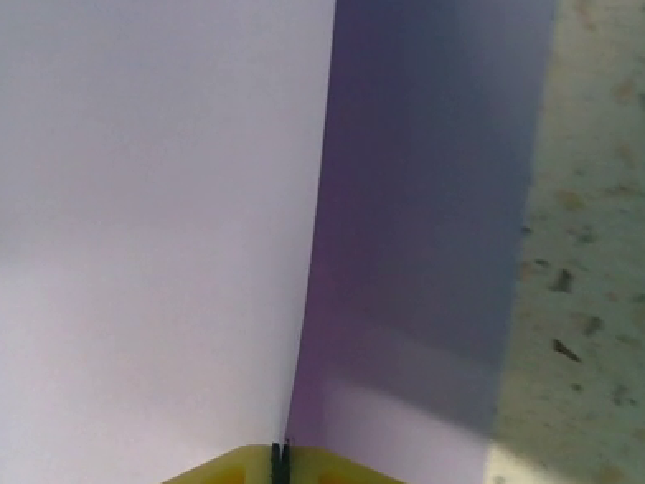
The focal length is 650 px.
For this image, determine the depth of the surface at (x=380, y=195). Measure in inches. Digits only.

4.0

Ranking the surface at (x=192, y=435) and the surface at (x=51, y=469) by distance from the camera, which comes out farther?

surface at (x=51, y=469)

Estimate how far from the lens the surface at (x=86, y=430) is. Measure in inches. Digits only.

5.9

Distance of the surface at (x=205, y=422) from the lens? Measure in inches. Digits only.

5.1

